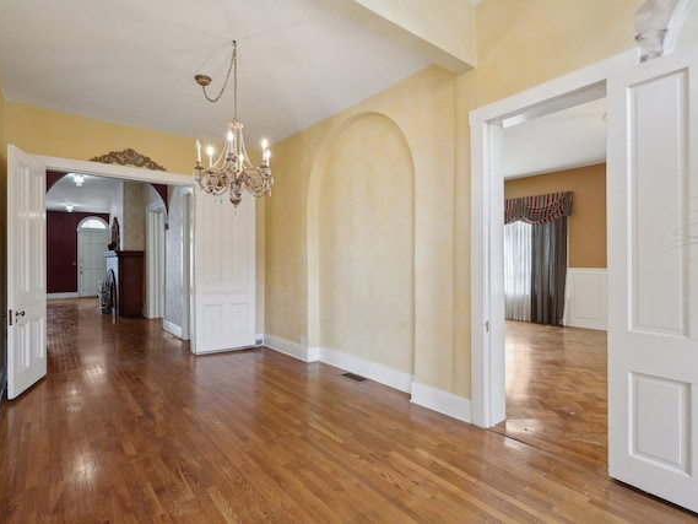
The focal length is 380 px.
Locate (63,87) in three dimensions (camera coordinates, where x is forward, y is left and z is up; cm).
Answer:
(374, 283, 173)

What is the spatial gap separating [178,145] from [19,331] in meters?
2.83

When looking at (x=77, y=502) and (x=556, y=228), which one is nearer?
(x=77, y=502)

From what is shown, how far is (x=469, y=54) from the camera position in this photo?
286 centimetres

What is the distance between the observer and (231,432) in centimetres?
283

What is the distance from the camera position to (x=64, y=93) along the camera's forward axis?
3869mm

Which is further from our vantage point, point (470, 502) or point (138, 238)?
point (138, 238)

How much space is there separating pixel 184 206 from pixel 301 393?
3.97 meters

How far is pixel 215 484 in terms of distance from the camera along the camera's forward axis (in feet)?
7.13

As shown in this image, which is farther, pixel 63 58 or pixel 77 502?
pixel 63 58

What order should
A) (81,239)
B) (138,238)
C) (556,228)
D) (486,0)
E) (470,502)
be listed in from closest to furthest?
1. (470,502)
2. (486,0)
3. (556,228)
4. (138,238)
5. (81,239)

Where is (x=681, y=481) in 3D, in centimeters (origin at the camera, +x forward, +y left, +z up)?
(190, -168, -111)

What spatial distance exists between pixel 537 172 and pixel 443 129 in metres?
5.08

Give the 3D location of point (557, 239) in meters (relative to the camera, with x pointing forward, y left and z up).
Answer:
(7.11, -3.94, 0.42)

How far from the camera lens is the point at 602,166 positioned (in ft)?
21.5

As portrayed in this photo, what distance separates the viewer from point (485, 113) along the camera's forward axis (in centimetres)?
284

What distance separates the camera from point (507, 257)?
26.4 ft

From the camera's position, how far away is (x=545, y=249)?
7.31 meters

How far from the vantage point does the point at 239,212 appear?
18.3ft

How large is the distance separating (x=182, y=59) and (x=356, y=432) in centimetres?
341

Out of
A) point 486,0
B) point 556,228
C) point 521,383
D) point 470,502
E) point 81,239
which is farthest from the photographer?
point 81,239

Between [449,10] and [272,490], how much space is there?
11.0ft

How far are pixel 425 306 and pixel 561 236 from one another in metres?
5.05
